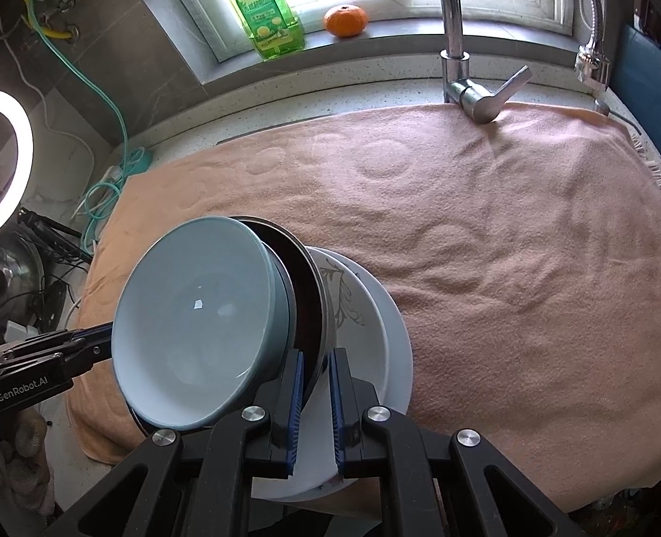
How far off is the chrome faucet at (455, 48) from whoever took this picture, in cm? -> 24.9 centimeters
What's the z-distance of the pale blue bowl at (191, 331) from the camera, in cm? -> 14.0 centimeters
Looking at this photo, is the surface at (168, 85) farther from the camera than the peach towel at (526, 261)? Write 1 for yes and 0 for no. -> 1
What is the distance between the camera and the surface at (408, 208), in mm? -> 258 millimeters
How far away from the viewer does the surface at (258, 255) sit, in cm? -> 13.2 centimeters
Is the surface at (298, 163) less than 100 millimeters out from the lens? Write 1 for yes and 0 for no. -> 0
